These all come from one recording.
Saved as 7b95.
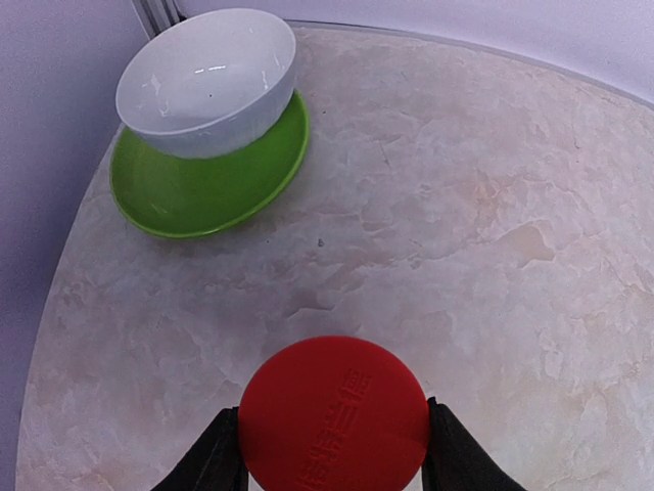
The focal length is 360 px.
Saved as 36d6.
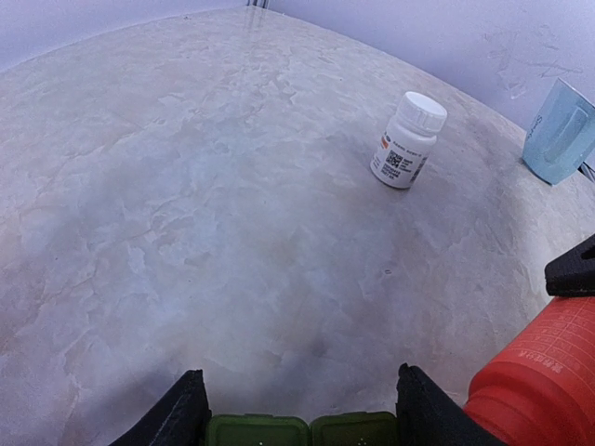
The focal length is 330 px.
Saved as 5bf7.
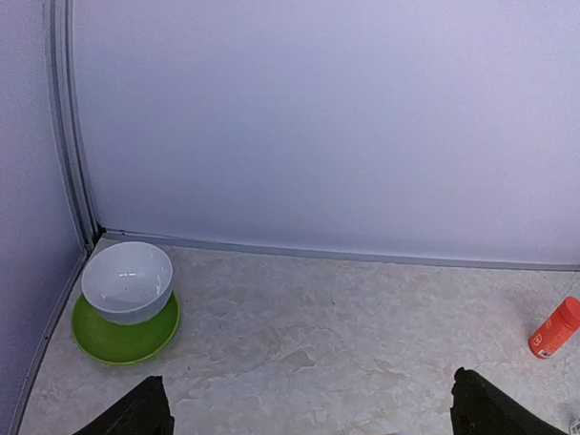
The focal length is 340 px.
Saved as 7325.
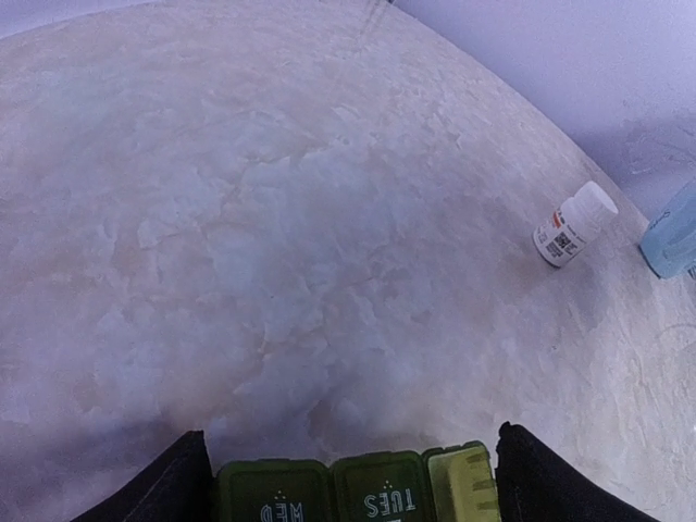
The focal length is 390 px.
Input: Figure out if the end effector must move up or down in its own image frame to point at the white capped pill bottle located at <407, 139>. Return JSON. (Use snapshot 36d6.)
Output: {"result": "up"}
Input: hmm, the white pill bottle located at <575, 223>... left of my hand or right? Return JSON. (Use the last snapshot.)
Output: {"result": "right"}
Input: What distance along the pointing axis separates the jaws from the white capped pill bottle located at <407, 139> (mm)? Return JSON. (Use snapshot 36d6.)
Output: {"result_mm": 127}
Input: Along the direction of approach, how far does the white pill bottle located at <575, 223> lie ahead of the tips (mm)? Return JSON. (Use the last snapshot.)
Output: {"result_mm": 144}
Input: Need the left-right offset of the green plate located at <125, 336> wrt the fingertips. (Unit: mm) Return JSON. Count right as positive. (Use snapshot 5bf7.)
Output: {"right_mm": -229}
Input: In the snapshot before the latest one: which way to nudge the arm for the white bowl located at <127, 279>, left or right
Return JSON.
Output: {"result": "left"}
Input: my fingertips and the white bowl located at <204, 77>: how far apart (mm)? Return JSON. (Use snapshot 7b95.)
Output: {"result_mm": 244}
